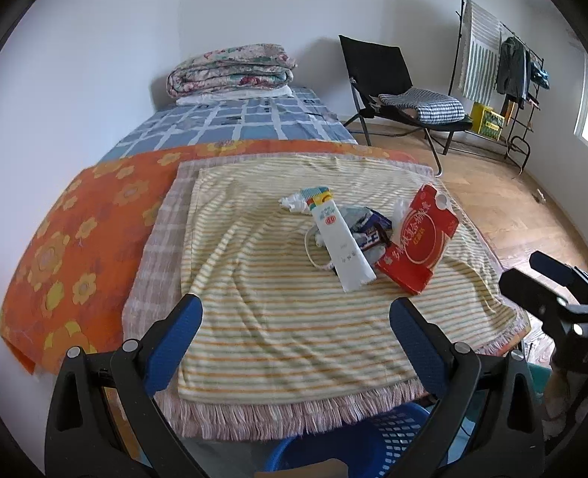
Not the pixel distance, the real one: how far is point (x=301, y=352) from point (x=377, y=54), in inches? Answer in JSON. -> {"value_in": 72.6}
Not the pixel distance, the real one: how far is point (x=284, y=81) from point (x=178, y=181), in inches? Answer in JSON. -> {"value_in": 40.1}
Not the pixel distance, the real one: how far is point (x=421, y=93) from point (x=159, y=301), in inches? Answer in JSON. -> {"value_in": 61.3}
So how far away from us is point (x=483, y=284) in this picture, in inches? Answer in JSON. -> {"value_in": 11.3}
Depth ordering question: point (x=284, y=81) in front of point (x=301, y=352) relative to the camera? Answer in JSON. -> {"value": false}
Please report the distance between the lens and point (x=421, y=93). Use inches. Answer in JSON. -> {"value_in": 40.9}
